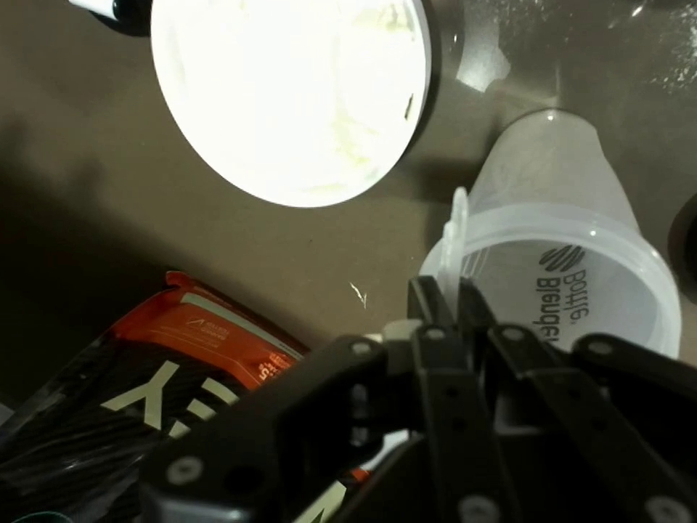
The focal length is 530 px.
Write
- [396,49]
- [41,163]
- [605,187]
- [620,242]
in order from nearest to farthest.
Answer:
[620,242] → [605,187] → [396,49] → [41,163]

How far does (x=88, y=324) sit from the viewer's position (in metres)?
0.58

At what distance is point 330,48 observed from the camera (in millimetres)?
325

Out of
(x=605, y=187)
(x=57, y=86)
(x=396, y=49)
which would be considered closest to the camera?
(x=605, y=187)

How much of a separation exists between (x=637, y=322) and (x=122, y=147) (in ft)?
1.32

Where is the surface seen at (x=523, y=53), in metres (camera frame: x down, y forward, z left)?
(-0.122, 0.313, -0.103)

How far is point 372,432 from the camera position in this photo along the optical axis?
0.406 feet

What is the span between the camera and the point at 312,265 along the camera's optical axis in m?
0.44

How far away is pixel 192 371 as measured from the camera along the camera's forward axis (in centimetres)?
40.3

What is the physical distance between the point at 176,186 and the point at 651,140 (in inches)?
13.80

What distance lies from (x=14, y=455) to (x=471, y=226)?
317mm

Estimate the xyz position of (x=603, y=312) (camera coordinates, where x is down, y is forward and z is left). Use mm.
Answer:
(23, 243, -117)

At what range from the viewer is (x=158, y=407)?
37.5 cm

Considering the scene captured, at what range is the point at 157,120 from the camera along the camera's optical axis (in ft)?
1.39

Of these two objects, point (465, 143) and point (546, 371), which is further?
point (465, 143)

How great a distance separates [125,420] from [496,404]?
1.024ft

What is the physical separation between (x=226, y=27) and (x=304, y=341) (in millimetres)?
277

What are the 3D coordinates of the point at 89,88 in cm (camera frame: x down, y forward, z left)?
(-13.9, 42.8, 20.7)

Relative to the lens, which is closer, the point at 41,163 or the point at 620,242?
the point at 620,242

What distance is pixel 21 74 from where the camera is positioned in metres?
0.44

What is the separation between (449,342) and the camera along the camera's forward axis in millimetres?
125

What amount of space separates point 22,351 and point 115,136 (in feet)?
0.89
